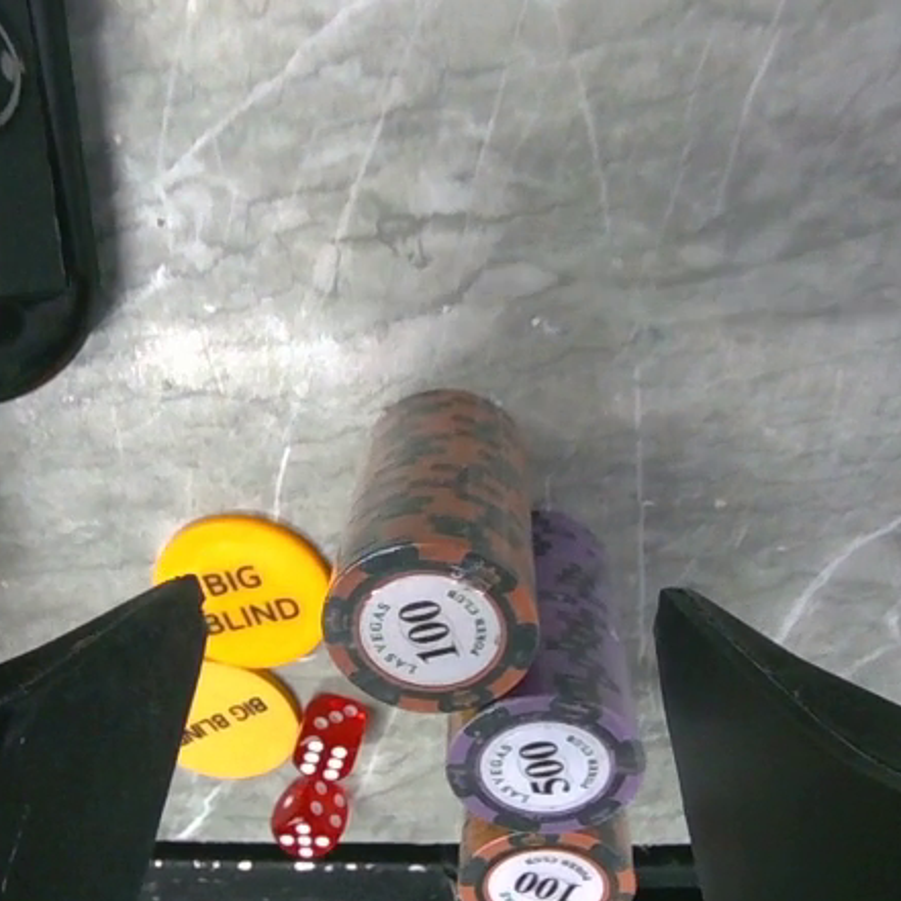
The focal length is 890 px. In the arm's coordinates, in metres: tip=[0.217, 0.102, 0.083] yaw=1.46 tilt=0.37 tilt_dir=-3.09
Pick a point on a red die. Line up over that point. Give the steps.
Red die: pixel (307, 822)
Where the gripper would land: (429, 573)
Offset right in the image ≈ -0.044 m
Offset up in the image ≈ -0.128 m
Image right, in the arm's axes = (cos(yaw), sin(yaw)) = (cos(1.46), sin(1.46)) = (0.111, 0.994)
Image up, in the arm's axes = (-sin(yaw), cos(yaw)) = (-0.994, 0.111)
Move = offset right × image right + offset up × image up = -0.044 × (0.111, 0.994) + (-0.128) × (-0.994, 0.111) = (0.122, -0.058) m
New position = tip + move = (0.217, 0.102) + (0.122, -0.058) = (0.339, 0.044) m
Length of the move = √(0.122² + (-0.058)²) = 0.135 m
Already lined up (within 0.02 m)? 0.135 ≥ 0.02, so no
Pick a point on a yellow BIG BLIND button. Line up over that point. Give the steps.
Yellow BIG BLIND button: pixel (260, 571)
Where the gripper would land: (429, 573)
Offset right in the image ≈ -0.051 m
Offset up in the image ≈ -0.044 m
Image right, in the arm's axes = (cos(yaw), sin(yaw)) = (cos(1.46), sin(1.46)) = (0.111, 0.994)
Image up, in the arm's axes = (-sin(yaw), cos(yaw)) = (-0.994, 0.111)
Move = offset right × image right + offset up × image up = -0.051 × (0.111, 0.994) + (-0.044) × (-0.994, 0.111) = (0.038, -0.056) m
New position = tip + move = (0.217, 0.102) + (0.038, -0.056) = (0.255, 0.046) m
Length of the move = √(0.038² + (-0.056)²) = 0.068 m
Already lined up (within 0.02 m)? 0.068 ≥ 0.02, so no
